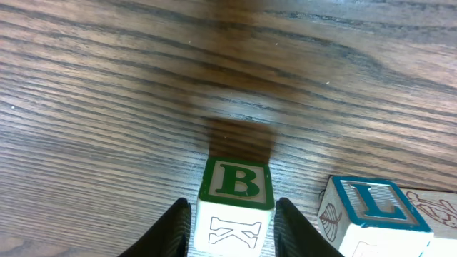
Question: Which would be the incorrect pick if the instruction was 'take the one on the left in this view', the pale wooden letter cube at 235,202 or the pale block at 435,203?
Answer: the pale block

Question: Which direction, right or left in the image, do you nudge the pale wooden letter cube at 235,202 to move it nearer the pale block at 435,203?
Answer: right

